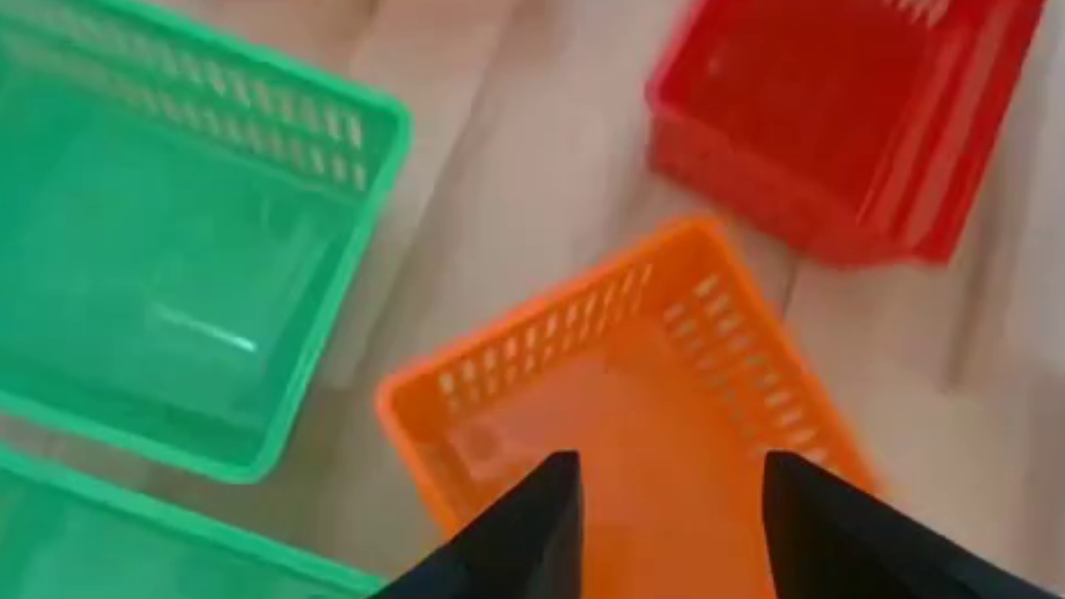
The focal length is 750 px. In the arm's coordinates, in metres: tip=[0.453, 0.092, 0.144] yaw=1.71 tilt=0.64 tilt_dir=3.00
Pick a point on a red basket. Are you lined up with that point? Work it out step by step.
Red basket: pixel (848, 83)
Spot straight below the gripper: (557, 515)
Gap right in the image ≈ 0.119 m
Gap up in the image ≈ 0.179 m
Image right, in the arm's axes = (cos(yaw), sin(yaw)) = (cos(1.71), sin(1.71)) = (-0.139, 0.990)
Image up, in the arm's axes = (-sin(yaw), cos(yaw)) = (-0.990, -0.139)
Move = gap right · image right + gap up · image up = 0.119 · (-0.139, 0.990) + 0.179 · (-0.990, -0.139) = (-0.194, 0.093) m
New position = tip + move = (0.453, 0.092) + (-0.194, 0.093) = (0.259, 0.185) m
Distance to move = √((-0.194)² + 0.093²) = 0.215 m
Lined up (within 0.02 m)? 0.215 ≥ 0.02, so no
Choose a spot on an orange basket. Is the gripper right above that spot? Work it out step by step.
Orange basket: pixel (630, 473)
Spot straight below the gripper: (557, 515)
Gap right in the image ≈ 0.025 m
Gap up in the image ≈ 0.014 m
Image right, in the arm's axes = (cos(yaw), sin(yaw)) = (cos(1.71), sin(1.71)) = (-0.139, 0.990)
Image up, in the arm's axes = (-sin(yaw), cos(yaw)) = (-0.990, -0.139)
Move = gap right · image right + gap up · image up = 0.025 · (-0.139, 0.990) + 0.014 · (-0.990, -0.139) = (-0.017, 0.023) m
New position = tip + move = (0.453, 0.092) + (-0.017, 0.023) = (0.436, 0.115) m
Distance to move = √((-0.017)² + 0.023²) = 0.029 m
Lined up (within 0.02 m)? 0.029 ≥ 0.02, so no
